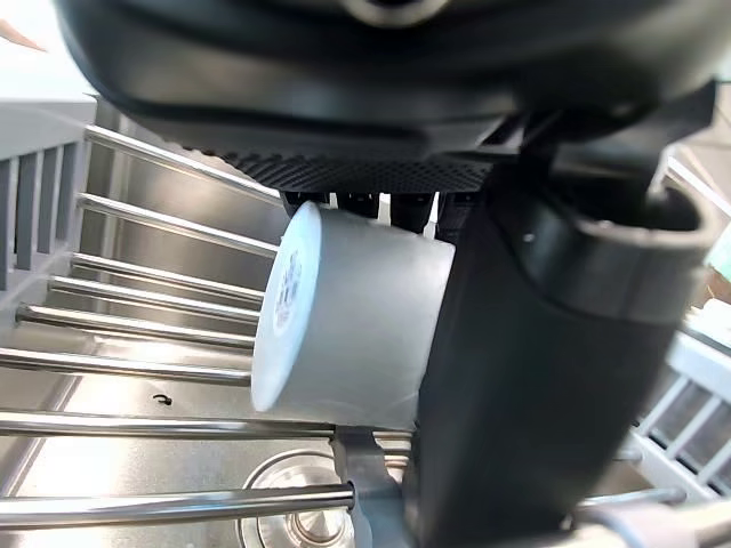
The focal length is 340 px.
How far does the camera sit from the cup at x=343, y=325? -> 8.4 cm.
Estimate depth: the spot at pixel x=356, y=61. -> 3.9 cm.
Using depth, how far is the cup at x=343, y=325 from the spot at pixel x=382, y=417? -> 3.0 cm.
Say which is nearer to the lens: the spot at pixel x=73, y=514 or the spot at pixel x=466, y=274. -> The spot at pixel x=466, y=274.
Say the depth of the spot at pixel x=441, y=243. -> 10.4 cm.
Which is the more faraway one, the spot at pixel x=480, y=215 or the spot at pixel x=275, y=351? -> The spot at pixel x=275, y=351.
At what distance from the camera does the spot at pixel x=382, y=417 appear? -> 9.4 cm.
